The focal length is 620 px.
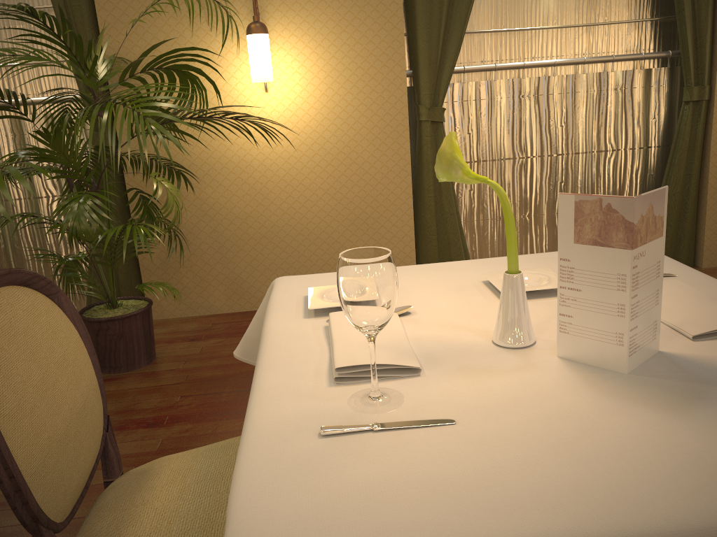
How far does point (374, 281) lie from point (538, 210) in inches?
132

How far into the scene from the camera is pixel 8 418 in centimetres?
95

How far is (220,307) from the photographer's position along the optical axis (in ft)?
12.4

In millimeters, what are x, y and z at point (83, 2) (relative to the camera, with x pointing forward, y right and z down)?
(3314, -1467, -1422)

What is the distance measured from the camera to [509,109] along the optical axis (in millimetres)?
3812

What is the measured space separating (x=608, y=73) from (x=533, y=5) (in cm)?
61

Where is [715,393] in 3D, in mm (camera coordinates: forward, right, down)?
(874, 503, 176)

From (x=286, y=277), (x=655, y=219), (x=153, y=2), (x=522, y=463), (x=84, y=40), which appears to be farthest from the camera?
(x=84, y=40)

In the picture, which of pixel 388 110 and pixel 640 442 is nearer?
pixel 640 442

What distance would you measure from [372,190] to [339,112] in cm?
49

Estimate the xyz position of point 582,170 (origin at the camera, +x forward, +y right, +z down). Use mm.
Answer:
(3926, 1414, -622)

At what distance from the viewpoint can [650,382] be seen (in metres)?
0.92

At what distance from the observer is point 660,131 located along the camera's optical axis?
3.91 meters

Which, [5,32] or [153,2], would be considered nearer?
[153,2]

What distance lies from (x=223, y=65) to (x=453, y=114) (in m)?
1.38

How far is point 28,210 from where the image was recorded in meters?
3.73

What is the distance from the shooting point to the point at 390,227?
3741 mm

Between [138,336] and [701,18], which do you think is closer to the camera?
[138,336]

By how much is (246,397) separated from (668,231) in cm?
284

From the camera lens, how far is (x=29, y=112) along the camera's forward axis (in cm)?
363

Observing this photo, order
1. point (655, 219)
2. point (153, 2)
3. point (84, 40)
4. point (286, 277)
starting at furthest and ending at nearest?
point (84, 40)
point (153, 2)
point (286, 277)
point (655, 219)

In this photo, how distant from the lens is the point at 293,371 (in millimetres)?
1050

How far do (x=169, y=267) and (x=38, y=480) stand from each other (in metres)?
2.80
